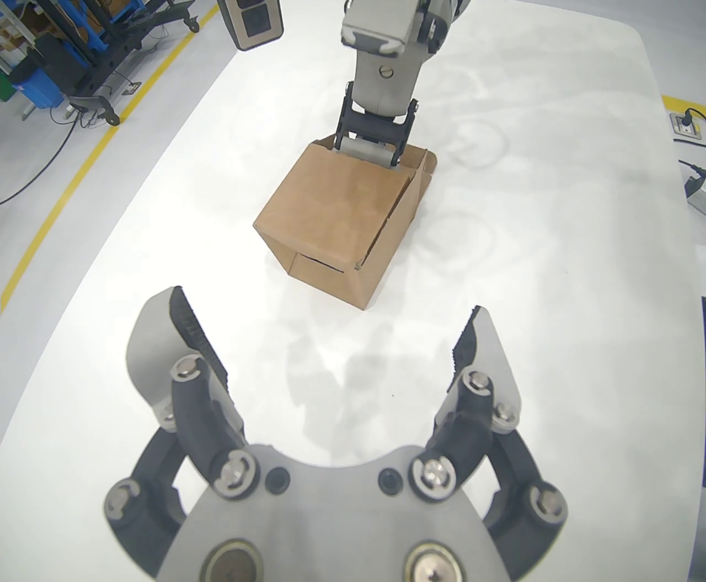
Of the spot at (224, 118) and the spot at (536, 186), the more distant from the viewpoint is the spot at (224, 118).
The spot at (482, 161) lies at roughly 26.7 centimetres from the camera.
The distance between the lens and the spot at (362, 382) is 21.0 centimetres.
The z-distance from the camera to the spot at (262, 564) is 4.5 centimetres.
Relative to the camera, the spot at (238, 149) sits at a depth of 32.0 centimetres.
